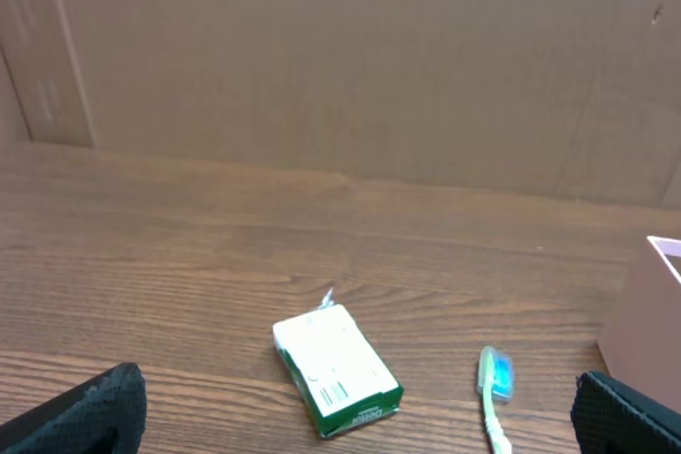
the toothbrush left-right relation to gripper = right
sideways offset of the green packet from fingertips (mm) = left by 6
